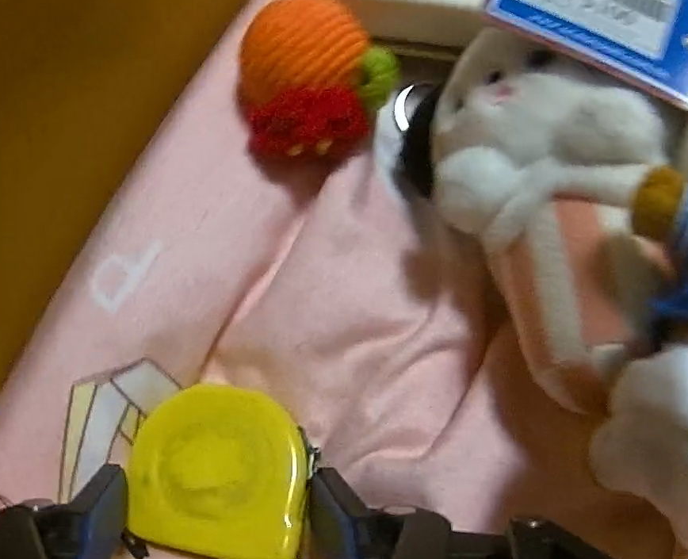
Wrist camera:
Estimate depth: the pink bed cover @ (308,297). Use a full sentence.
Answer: The distance between the camera and the pink bed cover @ (308,297) comes out to 17.7 cm.
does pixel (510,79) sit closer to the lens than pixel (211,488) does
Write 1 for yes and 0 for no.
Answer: 0
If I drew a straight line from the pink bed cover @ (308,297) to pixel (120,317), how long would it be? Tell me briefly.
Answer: Straight-line distance, the pink bed cover @ (308,297) to pixel (120,317): 5.7 cm.
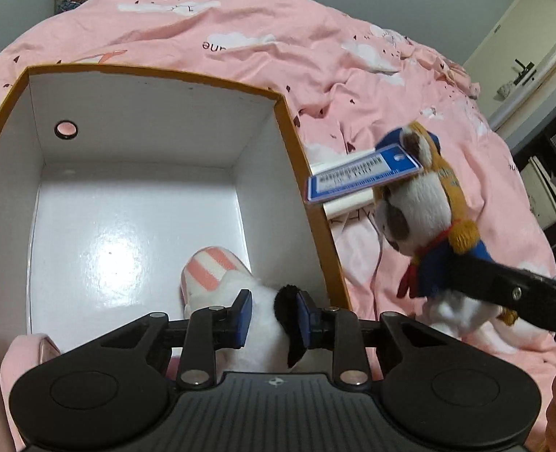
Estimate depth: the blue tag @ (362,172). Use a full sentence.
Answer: The distance between the camera and the blue tag @ (362,172) comes out to 12.7 cm.
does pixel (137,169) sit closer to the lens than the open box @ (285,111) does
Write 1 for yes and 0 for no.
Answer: 0
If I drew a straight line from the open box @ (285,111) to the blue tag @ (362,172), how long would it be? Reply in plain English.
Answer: Straight-line distance, the open box @ (285,111) to the blue tag @ (362,172): 10.7 cm.
